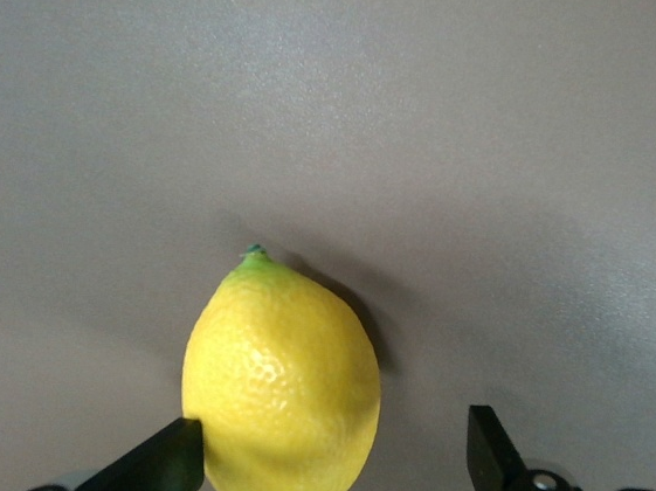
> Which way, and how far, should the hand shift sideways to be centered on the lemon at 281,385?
1.3 cm to the left to line up with the lemon at 281,385.
